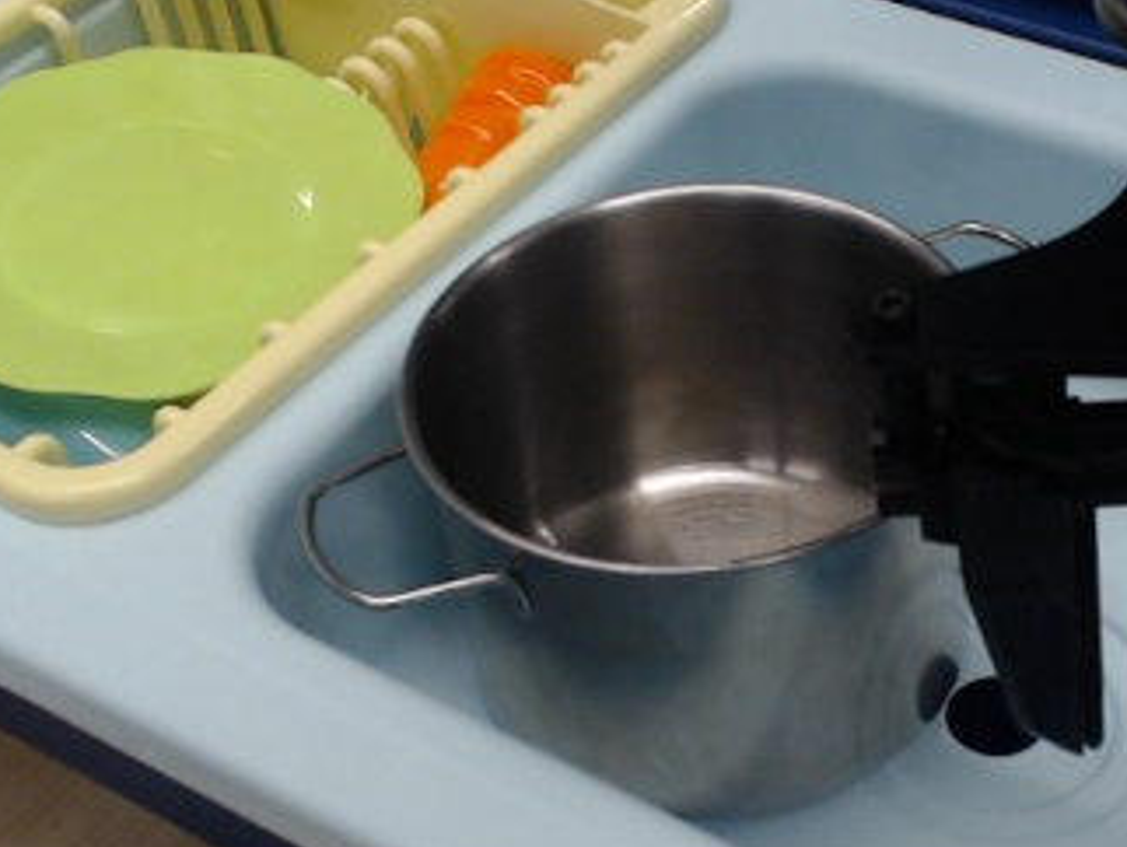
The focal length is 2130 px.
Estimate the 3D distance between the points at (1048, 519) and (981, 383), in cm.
1.9
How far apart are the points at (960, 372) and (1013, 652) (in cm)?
3.8
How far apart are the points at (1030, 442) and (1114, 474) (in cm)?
1.3
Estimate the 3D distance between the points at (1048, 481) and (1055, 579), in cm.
1.4
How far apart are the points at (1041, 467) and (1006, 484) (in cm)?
0.7
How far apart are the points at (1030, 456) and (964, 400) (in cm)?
1.1
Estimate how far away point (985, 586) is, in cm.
26.7
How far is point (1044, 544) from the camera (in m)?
0.262
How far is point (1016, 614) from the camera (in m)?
0.270
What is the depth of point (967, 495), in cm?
25.8
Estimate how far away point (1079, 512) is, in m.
0.262
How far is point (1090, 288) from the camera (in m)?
0.258
